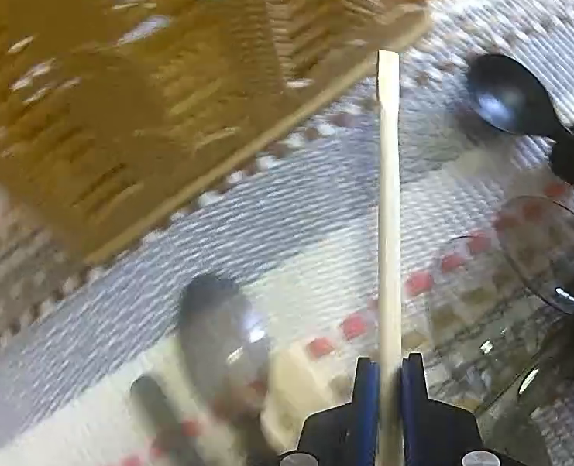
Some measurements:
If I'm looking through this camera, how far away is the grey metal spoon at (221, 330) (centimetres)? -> 14.8
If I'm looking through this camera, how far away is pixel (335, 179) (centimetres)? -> 16.1
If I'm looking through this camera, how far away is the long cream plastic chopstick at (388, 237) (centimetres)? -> 13.6
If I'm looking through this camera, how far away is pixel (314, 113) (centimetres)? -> 17.2
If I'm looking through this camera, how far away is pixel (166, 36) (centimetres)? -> 11.0
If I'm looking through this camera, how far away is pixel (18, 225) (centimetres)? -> 17.7
